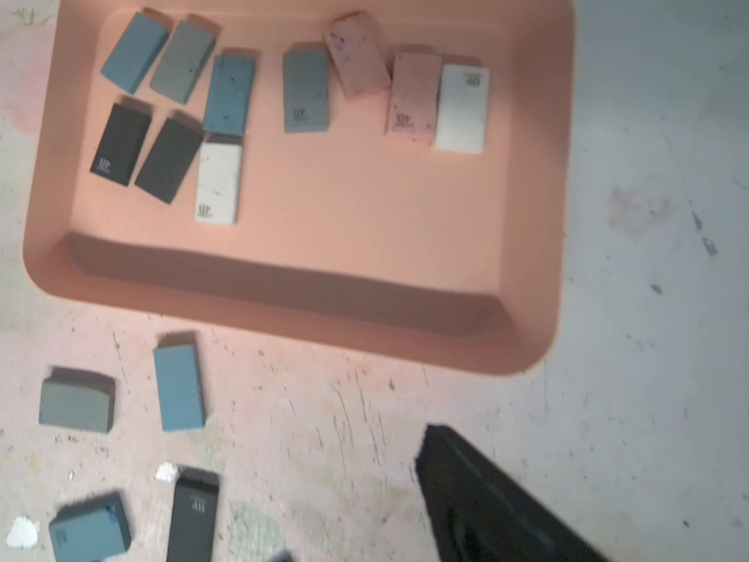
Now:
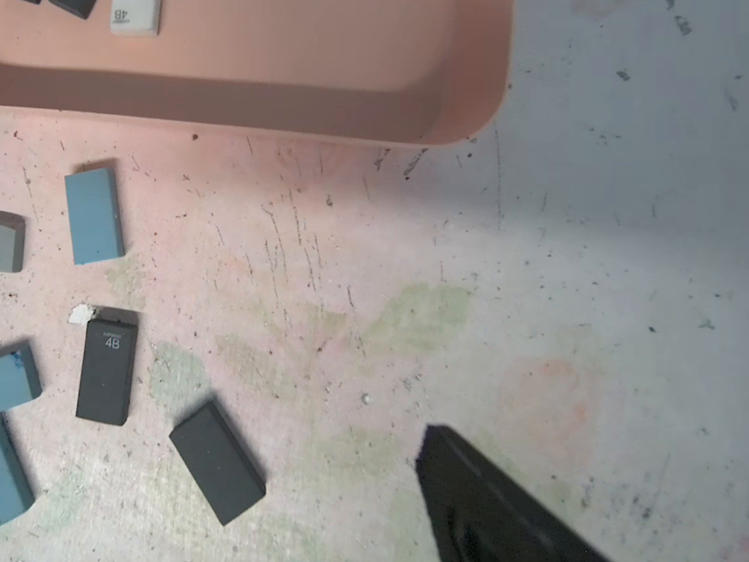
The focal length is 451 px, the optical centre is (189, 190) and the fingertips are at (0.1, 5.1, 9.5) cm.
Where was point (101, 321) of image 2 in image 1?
[187, 483]
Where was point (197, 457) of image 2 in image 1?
out of view
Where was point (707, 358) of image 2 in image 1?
[738, 555]
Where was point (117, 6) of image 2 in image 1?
[201, 201]
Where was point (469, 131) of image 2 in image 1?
[525, 364]
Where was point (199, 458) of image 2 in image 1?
out of view
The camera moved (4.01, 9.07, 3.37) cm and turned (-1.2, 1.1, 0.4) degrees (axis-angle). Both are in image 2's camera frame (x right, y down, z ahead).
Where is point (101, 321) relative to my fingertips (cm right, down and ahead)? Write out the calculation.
Same point in image 1: (187, 483)
Lens distortion: small, but non-square pixels can throw off triangulation
Estimated depth ≈ 23.0 cm
Right of the camera ≈ -4.5 cm
Down from the camera ≈ 6.2 cm
From the fingertips = (right, down, depth) - fingertips = (-4.5, 6.2, 23.0) - (0.1, 5.1, 9.5) = (-4.6, 1.1, 13.5) cm
Is that point where the fingertips would close? no
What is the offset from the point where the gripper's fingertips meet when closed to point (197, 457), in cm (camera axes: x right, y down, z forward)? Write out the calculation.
Same point in image 1: out of view, so can't triangulate
Estimated depth ≈ 21.4 cm
Right of the camera ≈ 0.4 cm
Down from the camera ≈ 11.8 cm
From the fingertips = (right, down, depth) - fingertips = (0.4, 11.8, 21.4) - (0.1, 5.1, 9.5) = (0.3, 6.7, 11.9) cm
Is that point where the fingertips would close? no
